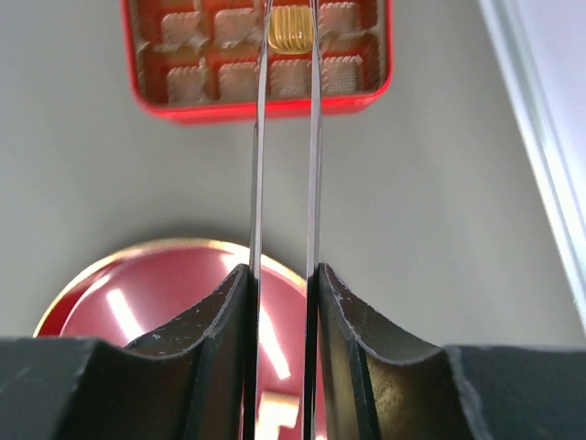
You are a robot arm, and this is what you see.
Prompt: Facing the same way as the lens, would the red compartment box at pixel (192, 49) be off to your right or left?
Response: left

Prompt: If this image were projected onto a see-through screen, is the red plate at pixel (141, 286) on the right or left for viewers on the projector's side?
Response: left

